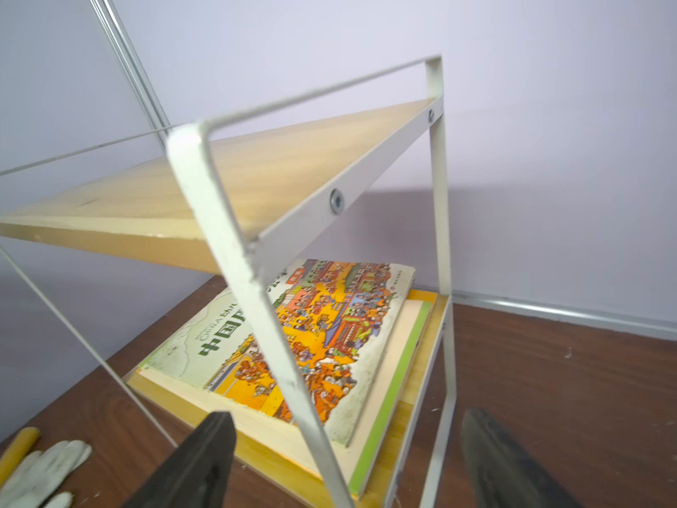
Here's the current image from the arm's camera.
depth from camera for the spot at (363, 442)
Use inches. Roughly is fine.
8in.

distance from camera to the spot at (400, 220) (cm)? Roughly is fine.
53cm.

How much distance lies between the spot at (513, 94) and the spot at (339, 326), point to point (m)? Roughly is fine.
0.34m.

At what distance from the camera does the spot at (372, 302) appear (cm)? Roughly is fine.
30cm.

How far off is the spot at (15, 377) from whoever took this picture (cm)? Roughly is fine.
54cm.

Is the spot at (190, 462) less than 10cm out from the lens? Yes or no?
Yes.

